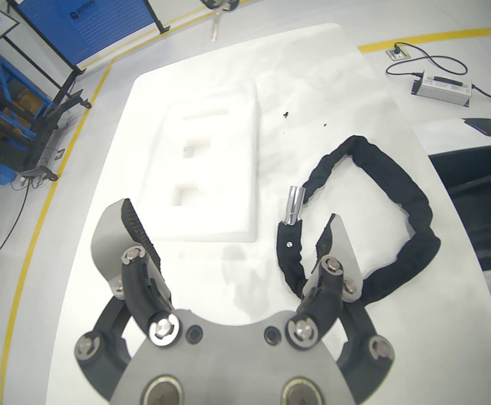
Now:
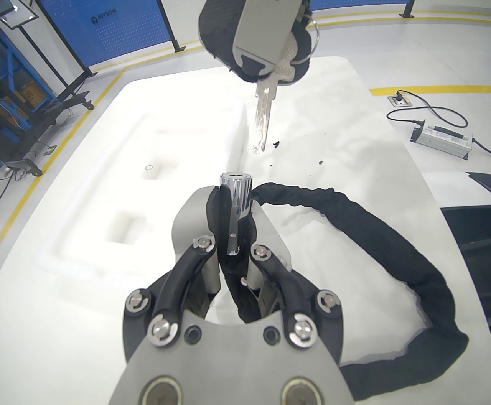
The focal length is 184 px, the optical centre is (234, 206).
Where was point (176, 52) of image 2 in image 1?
[161, 33]
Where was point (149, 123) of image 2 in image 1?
[174, 112]
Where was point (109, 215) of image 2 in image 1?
[165, 189]
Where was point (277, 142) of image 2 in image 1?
[286, 113]
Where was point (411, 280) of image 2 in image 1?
[403, 202]
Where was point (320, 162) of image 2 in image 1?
[325, 125]
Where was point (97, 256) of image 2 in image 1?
[167, 217]
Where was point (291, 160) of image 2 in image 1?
[300, 127]
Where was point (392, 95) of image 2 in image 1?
[390, 49]
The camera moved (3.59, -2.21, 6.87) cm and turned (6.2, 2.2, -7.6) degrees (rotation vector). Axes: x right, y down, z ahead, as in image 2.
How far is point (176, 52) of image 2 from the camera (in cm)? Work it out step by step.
Same point in image 1: (161, 33)
Lens distortion: too large to triangulate
Estimated depth ≈ 240.4 cm
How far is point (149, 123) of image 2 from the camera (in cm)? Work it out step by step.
Same point in image 1: (174, 112)
Lens distortion: small
With the camera's turn undone = (174, 112) rotated by (-6.2, -2.2, 7.6) degrees = (181, 128)
Shift in x = 181 − 149 = 32 px
Pixels from centre = 181 − 234 = -53 px
Depth = (focal length × move right − pixels from centre × move ahead) ÷ shift = (184 × 3.59 − (-53) × 6.87) ÷ 32 = (660.56 − (-364.11)) ÷ 32 = 1024.67 ÷ 32 = 32.0 cm
